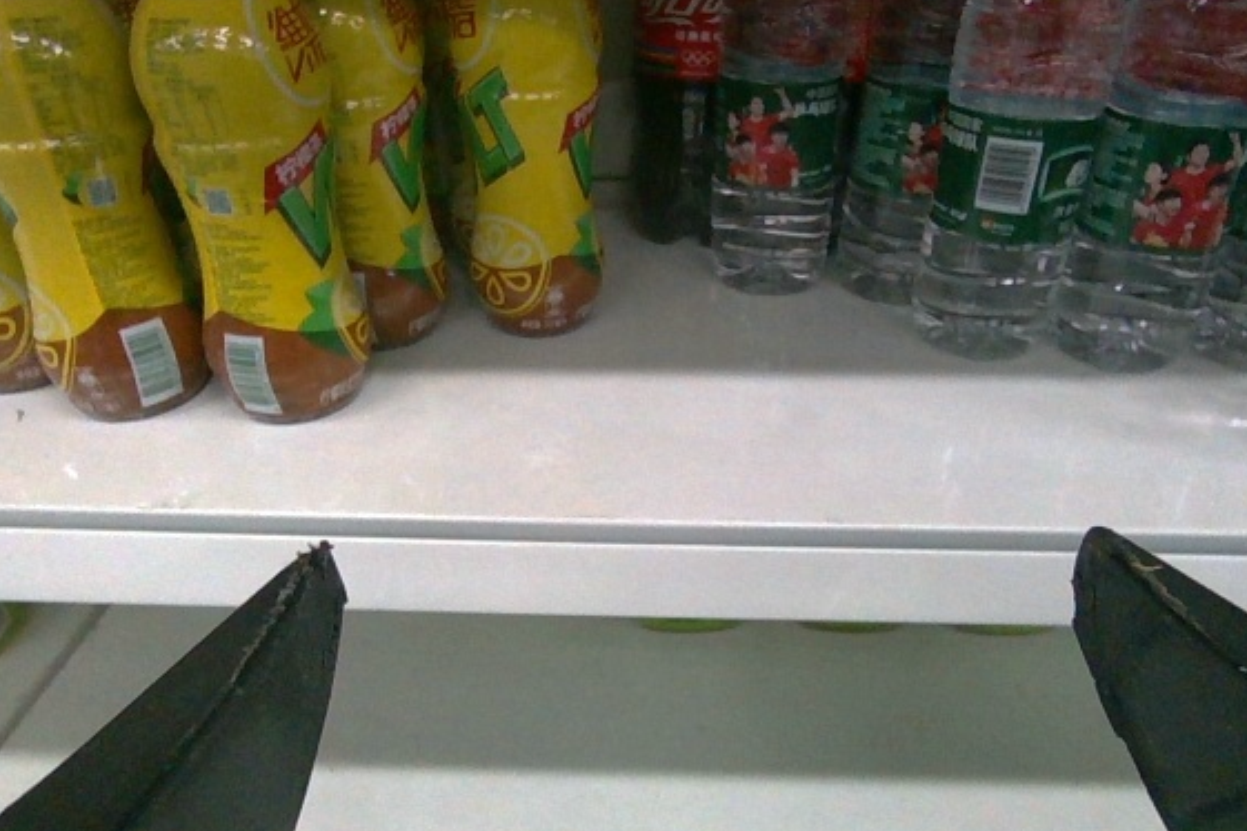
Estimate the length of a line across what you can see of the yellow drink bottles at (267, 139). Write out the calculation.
Actual size ~ 5.9 cm
Edge pixels: (165, 166), (326, 124)
Size in the image = sqrt((326 - 165)**2 + (166 - 124)**2) = 166 px
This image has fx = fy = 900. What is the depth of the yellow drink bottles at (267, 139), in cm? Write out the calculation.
Distance = focal length * actual size / size in the image = 900 * 5.9 / 166 = 32.0 cm
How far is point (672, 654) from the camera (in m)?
0.595
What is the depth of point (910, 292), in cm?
46.9
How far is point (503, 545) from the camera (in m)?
0.321
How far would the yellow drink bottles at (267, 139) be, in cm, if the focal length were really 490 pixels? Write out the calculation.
Distance = focal length * actual size / size in the image = 490 * 5.9 / 166 = 17.4 cm
